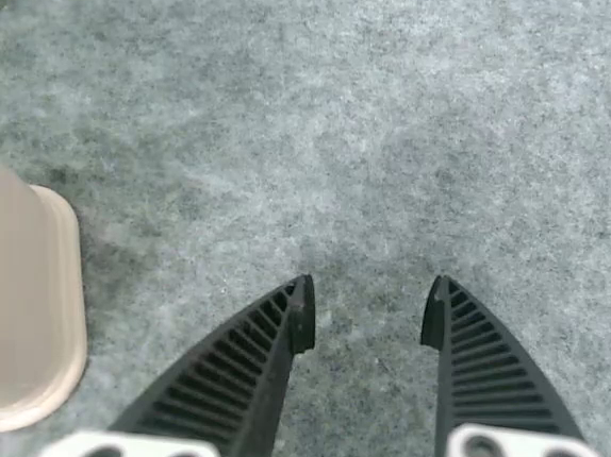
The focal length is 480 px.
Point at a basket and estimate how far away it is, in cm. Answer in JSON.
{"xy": [43, 299], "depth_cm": 13.2}
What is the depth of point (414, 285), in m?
0.160
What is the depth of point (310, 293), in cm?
12.8
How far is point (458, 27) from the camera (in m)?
0.205
